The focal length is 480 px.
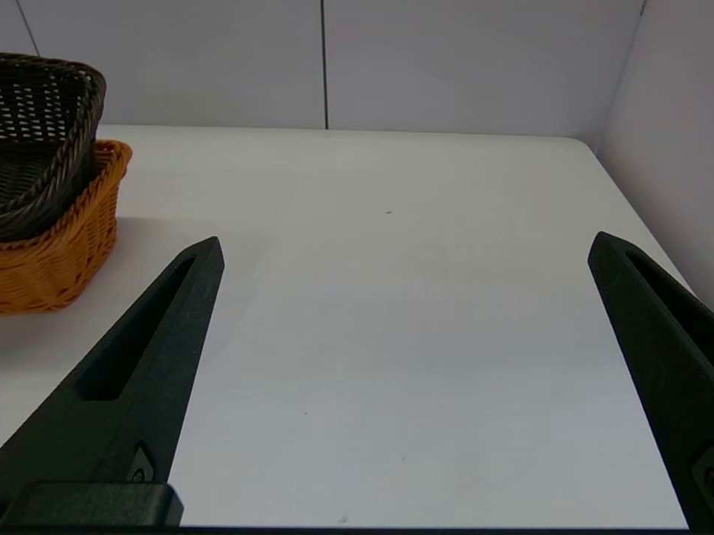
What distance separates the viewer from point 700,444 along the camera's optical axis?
8.0 cm

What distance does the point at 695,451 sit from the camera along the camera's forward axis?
8.1cm

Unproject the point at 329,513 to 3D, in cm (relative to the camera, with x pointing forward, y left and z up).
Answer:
(26.9, 1.6, -13.9)

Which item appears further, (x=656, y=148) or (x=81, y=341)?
(x=656, y=148)

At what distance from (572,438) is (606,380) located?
0.060 meters

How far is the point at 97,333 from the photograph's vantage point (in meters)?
0.379

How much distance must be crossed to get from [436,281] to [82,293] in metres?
0.308

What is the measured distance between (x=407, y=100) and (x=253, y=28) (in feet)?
0.718

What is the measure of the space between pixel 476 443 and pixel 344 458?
8.4 centimetres

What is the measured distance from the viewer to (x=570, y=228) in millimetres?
485

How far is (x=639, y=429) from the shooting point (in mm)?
307

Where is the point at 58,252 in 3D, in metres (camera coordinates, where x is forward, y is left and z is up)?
(0.352, 0.219, 0.011)

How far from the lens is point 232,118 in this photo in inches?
27.24

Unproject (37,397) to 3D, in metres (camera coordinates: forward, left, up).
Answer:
(0.331, 0.221, -0.090)

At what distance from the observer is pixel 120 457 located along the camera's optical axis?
70mm

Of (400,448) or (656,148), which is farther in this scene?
(656,148)

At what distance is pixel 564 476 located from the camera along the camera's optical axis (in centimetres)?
28.3

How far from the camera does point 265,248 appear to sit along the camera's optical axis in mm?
464

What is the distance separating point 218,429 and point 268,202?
0.282m

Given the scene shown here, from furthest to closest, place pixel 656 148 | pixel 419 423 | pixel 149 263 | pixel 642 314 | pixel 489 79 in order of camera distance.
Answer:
pixel 489 79 → pixel 656 148 → pixel 149 263 → pixel 419 423 → pixel 642 314

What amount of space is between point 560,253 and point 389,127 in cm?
32.7

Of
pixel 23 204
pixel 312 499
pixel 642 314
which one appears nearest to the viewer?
pixel 642 314
